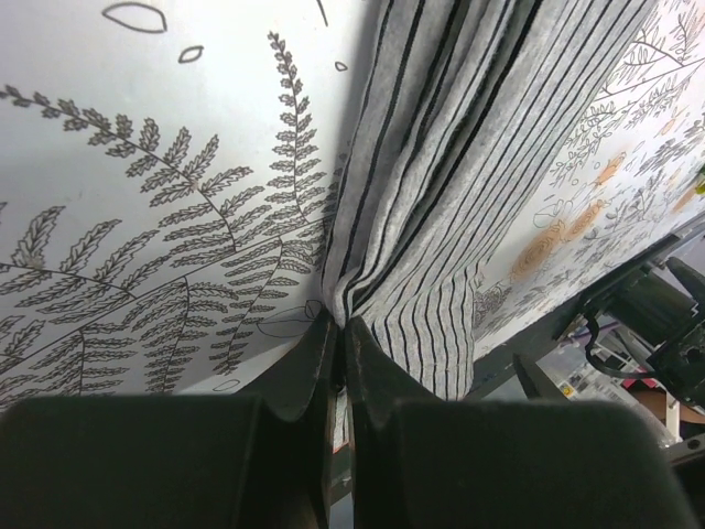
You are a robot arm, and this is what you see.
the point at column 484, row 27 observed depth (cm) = 9.0
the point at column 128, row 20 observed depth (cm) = 6.2
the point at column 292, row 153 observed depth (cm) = 9.6
